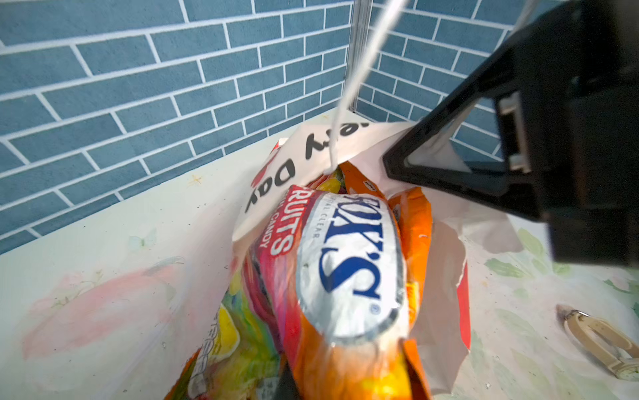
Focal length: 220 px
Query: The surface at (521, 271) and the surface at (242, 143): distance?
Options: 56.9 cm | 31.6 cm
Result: 56.9 cm
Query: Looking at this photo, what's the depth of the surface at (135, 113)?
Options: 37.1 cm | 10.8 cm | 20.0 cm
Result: 37.1 cm
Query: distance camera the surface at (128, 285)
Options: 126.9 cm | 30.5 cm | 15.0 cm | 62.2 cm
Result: 30.5 cm
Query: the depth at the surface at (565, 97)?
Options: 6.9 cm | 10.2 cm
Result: 6.9 cm
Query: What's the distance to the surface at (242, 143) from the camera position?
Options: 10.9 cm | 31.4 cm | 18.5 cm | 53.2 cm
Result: 53.2 cm
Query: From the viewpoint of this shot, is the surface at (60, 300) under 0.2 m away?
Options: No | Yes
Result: No
